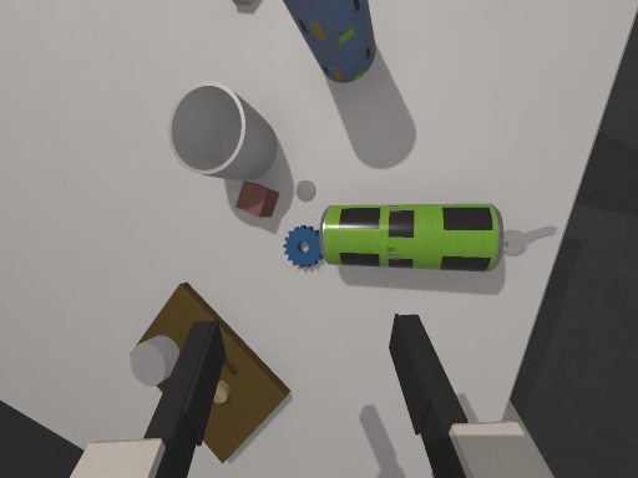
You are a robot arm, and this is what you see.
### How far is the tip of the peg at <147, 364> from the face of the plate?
2 cm

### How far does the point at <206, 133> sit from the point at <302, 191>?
11 cm

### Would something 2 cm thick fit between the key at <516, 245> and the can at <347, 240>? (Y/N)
N

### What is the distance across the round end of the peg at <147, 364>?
5 cm

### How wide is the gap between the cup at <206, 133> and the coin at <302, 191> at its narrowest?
4 cm

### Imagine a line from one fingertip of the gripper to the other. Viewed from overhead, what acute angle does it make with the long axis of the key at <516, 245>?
29 degrees

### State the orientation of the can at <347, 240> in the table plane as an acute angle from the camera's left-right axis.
0 degrees

